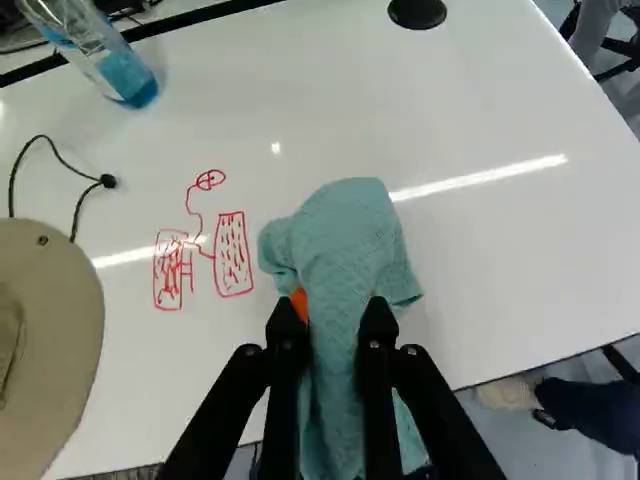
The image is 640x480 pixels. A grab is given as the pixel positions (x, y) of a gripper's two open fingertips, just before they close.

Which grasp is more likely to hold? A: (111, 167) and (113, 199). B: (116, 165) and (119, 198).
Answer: A

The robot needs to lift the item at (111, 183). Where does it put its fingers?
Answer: [[109, 196], [110, 171]]

